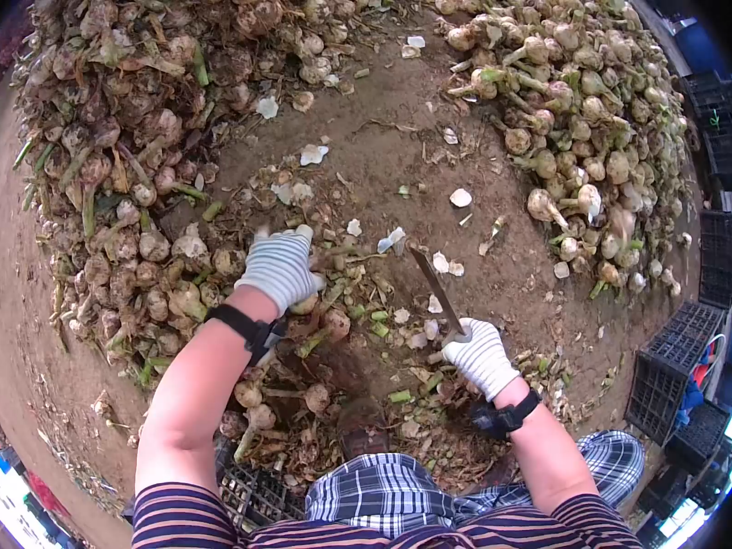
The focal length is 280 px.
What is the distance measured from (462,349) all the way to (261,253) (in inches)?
10.86

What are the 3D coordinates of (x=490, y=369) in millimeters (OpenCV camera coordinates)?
(154, 116, 310)

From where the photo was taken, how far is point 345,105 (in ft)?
1.371

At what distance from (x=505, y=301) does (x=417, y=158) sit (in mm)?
301

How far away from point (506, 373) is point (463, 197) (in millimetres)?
278

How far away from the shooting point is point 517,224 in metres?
0.466

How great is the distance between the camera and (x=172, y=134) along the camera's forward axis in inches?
12.40

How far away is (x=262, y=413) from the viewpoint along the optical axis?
438 millimetres

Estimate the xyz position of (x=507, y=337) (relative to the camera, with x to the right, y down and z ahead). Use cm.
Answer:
(27.6, 11.9, 49.1)

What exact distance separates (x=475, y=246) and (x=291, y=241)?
0.998ft

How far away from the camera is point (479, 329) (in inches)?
13.52

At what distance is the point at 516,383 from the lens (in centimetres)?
29.5

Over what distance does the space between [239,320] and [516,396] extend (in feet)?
1.083

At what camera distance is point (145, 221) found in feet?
1.131

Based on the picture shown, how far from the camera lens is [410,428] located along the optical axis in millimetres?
484

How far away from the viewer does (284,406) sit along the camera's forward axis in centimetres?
48.5

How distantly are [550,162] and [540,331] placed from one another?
332 millimetres

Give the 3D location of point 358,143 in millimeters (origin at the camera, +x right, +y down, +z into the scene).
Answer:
(-10, -211, 422)

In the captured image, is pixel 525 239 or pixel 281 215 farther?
pixel 525 239
